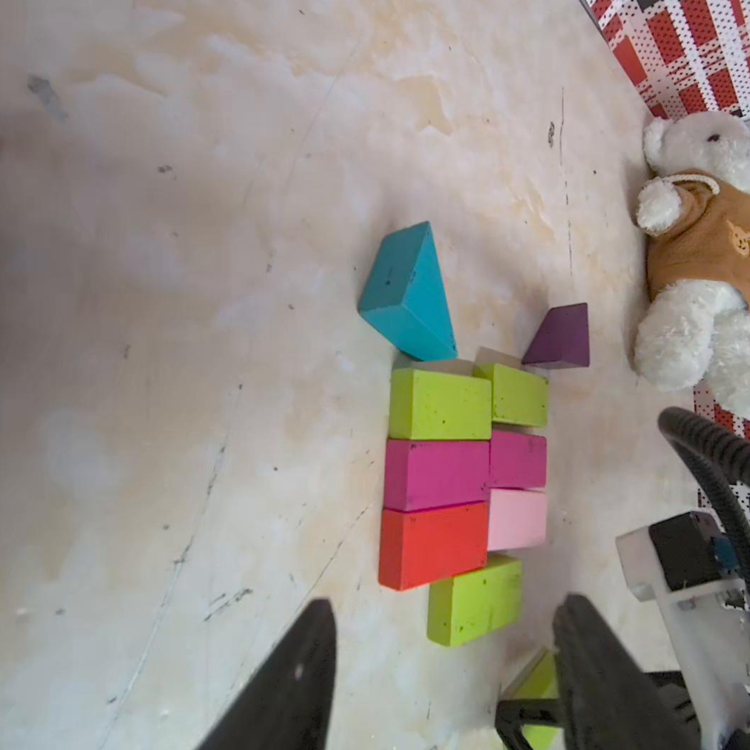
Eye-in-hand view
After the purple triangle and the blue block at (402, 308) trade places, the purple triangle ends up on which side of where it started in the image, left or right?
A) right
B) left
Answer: B) left
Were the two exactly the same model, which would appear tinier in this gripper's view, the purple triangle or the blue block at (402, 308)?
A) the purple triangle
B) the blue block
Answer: A) the purple triangle
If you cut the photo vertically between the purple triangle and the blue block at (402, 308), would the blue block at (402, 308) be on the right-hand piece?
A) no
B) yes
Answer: A) no
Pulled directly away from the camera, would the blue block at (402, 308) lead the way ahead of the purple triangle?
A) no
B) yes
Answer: A) no
